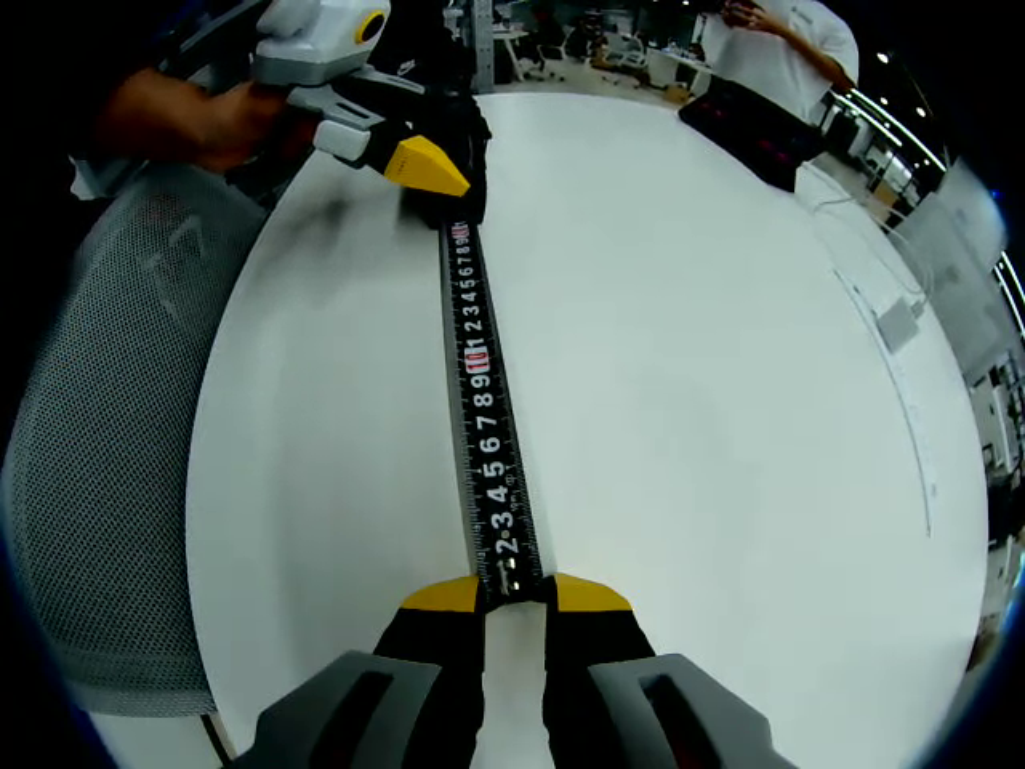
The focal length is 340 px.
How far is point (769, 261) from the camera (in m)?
0.196
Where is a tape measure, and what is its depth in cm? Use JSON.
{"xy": [497, 505], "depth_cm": 11.7}
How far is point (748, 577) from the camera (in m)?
0.121
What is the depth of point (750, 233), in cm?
20.9
